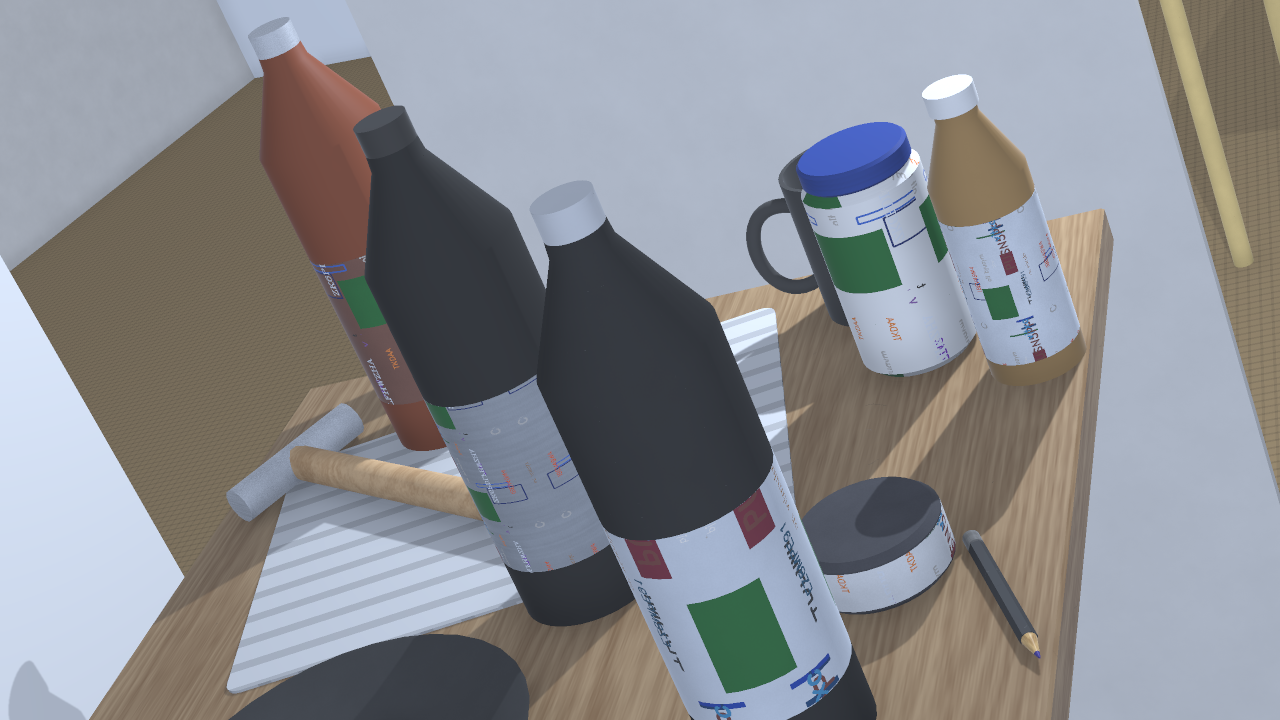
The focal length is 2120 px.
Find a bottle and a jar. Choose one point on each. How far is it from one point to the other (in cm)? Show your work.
Bottle: at (483, 367), depth ≈ 114.4 cm
Jar: at (885, 249), depth ≈ 128.2 cm
Difference in the image plane ≈ 24.4 cm
Depth difference = 128.2 - 114.4 = 13.8 cm
Straight-line distance = √(difference in the image plane² + depth difference²) = √(24.4² + 13.8²) = 28.0 cm
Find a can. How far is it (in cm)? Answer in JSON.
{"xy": [880, 542], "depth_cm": 111.6}
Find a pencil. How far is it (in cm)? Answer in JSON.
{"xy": [1001, 591], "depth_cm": 108.4}
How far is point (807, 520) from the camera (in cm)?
116.1
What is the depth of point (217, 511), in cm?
356.9
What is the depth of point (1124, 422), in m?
1.918
